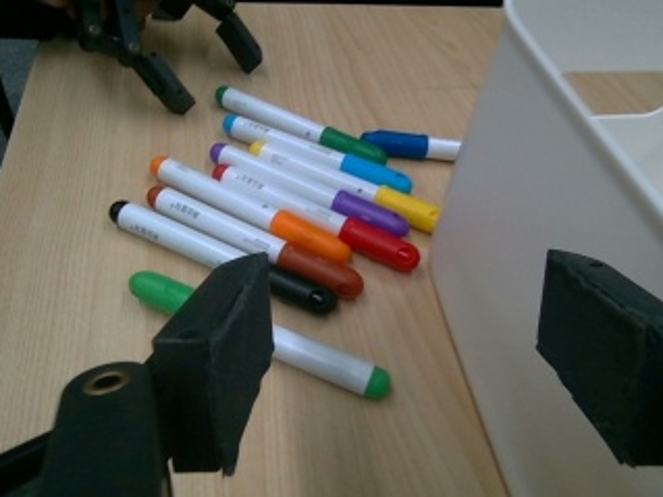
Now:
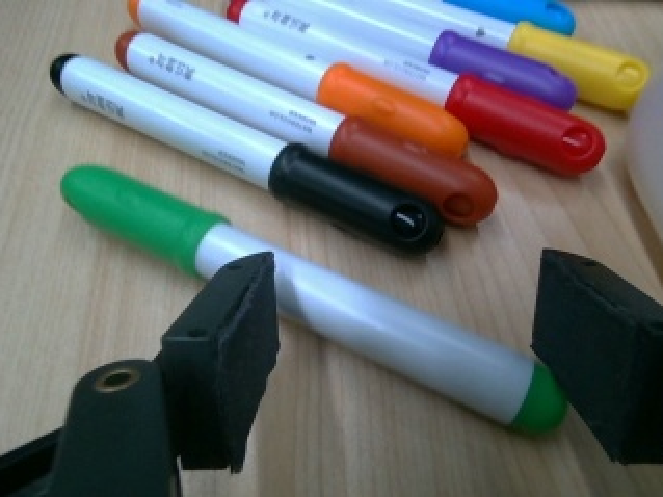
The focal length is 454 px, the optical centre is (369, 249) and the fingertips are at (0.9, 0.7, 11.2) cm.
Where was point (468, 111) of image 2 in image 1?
[351, 238]
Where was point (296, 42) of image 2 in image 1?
[256, 195]
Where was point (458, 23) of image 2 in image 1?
[348, 184]
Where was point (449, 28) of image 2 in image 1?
[343, 188]
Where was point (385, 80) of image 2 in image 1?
[307, 220]
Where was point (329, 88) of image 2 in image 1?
[276, 225]
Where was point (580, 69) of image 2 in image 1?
[412, 213]
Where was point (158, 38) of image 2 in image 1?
[175, 191]
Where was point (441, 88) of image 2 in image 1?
[337, 225]
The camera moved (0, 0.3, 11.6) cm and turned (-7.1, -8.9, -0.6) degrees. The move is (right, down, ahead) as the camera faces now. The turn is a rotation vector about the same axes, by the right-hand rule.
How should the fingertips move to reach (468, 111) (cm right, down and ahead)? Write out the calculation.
In image 1: (351, 238)
Lens distortion: small
Corrected for the turn = (351, 238) rotated by (7.1, 8.9, 0.6) degrees = (422, 181)
Parallax in y = 181 - 111 = 70 px
Pixels from centre = 181 - 249 = -68 px
Depth = (focal length · move down - pixels from centre · move ahead) / parallax = (454 · 0.3 - (-68) · 11.6) / 70 = (136.2 - (-788.8)) / 70 = 925 / 70 = 13.2 cm
Right of the camera = (x - centre x) · depth / focal length = (468 - 369) · 13.2 / 454 = 2.9 cm
Down from the camera = (y - centre y) · depth / focal length = (111 - 249) · 13.2 / 454 = -4.0 cm
From the fingertips = (right, down, depth) - fingertips = (2.9, -4.0, 13.2) - (0.9, 0.7, 11.2) = (2.0, -4.7, 2.0) cm
Between the fingers? no
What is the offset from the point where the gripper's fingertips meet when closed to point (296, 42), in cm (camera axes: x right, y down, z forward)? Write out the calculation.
In image 1: (256, 195)
Lens distortion: small
Corrected for the turn = (256, 195) rotated by (7.1, 8.9, 0.6) degrees = (328, 138)
Parallax in y = 138 - 42 = 96 px
Pixels from centre = 138 - 249 = -111 px
Depth = (focal length · move down - pixels from centre · move ahead) / parallax = (454 · 0.3 - (-111) · 11.6) / 96 = (136.2 - (-1287.6)) / 96 = 1423.8 / 96 = 14.8 cm
Right of the camera = (x - centre x) · depth / focal length = (296 - 369) · 14.8 / 454 = -2.4 cm
Down from the camera = (y - centre y) · depth / focal length = (42 - 249) · 14.8 / 454 = -6.7 cm
From the fingertips = (right, down, depth) - fingertips = (-2.4, -6.7, 14.8) - (0.9, 0.7, 11.2) = (-3.3, -7.4, 3.6) cm
Between the fingers? no
